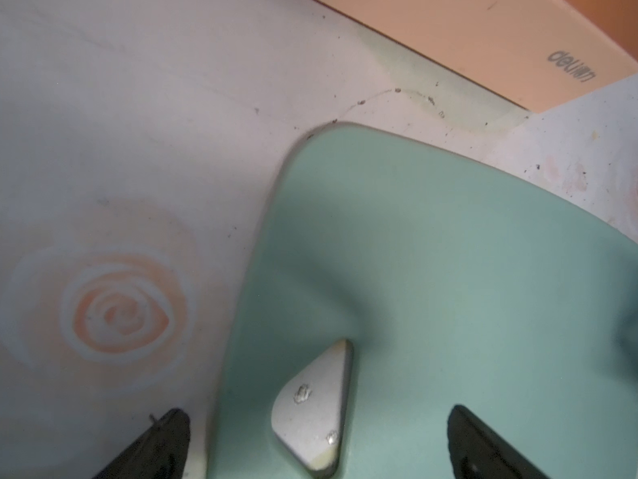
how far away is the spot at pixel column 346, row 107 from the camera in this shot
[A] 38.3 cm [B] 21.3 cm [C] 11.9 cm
C
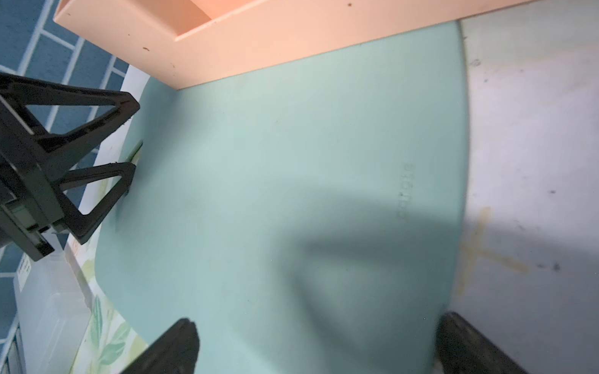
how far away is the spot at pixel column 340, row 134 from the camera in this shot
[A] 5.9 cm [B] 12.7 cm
B
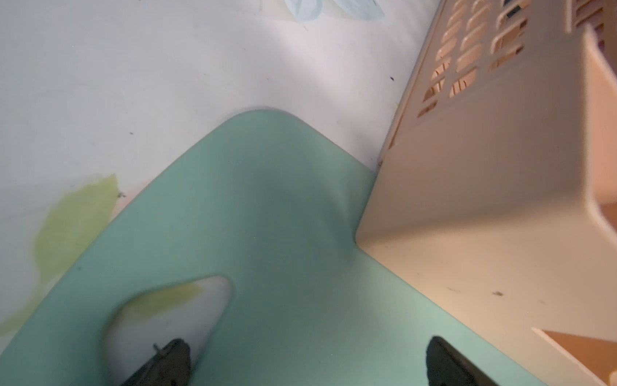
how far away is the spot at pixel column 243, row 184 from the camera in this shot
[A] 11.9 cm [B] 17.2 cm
A
